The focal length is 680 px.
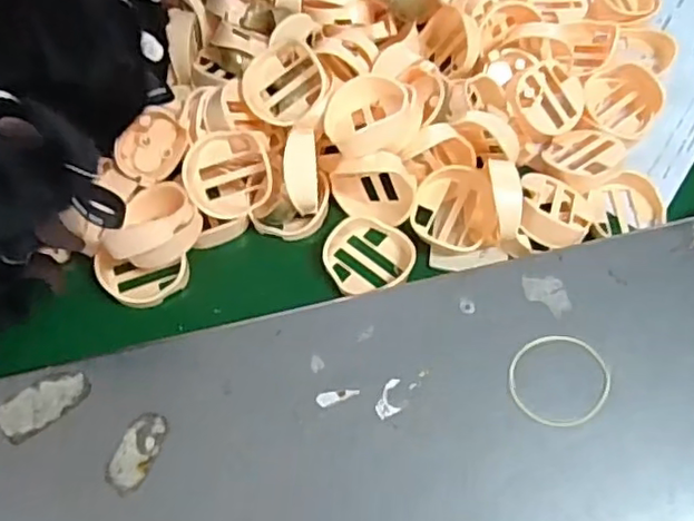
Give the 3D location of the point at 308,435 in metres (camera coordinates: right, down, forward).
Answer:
(-0.021, 0.095, 0.373)

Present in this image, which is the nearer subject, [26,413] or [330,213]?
[26,413]

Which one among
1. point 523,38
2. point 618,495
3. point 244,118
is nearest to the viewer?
point 618,495

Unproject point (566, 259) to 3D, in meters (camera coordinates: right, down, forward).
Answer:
(0.139, 0.000, 0.429)

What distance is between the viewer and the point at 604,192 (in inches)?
19.20

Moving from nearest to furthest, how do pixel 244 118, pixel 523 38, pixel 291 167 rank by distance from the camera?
pixel 291 167, pixel 244 118, pixel 523 38

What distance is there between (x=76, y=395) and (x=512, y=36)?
38.9 centimetres

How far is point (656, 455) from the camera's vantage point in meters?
0.366

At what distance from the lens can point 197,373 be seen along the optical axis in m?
0.392

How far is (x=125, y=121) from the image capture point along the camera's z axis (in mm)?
410

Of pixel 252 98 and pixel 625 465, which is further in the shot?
pixel 252 98

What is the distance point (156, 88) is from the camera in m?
0.423

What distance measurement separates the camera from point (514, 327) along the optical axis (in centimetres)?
40.4

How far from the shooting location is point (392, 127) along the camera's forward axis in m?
0.428

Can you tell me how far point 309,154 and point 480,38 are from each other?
18.0 cm

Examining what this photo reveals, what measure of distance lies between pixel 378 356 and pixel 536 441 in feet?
0.324

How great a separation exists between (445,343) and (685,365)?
5.47 inches

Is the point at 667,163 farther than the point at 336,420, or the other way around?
the point at 667,163

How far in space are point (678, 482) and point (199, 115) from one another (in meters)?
0.363

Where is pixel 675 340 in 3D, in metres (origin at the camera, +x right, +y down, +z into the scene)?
(0.194, 0.047, 0.399)

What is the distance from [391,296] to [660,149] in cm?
25.1

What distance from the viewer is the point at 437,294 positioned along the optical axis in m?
0.417

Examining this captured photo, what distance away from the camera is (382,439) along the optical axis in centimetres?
37.1
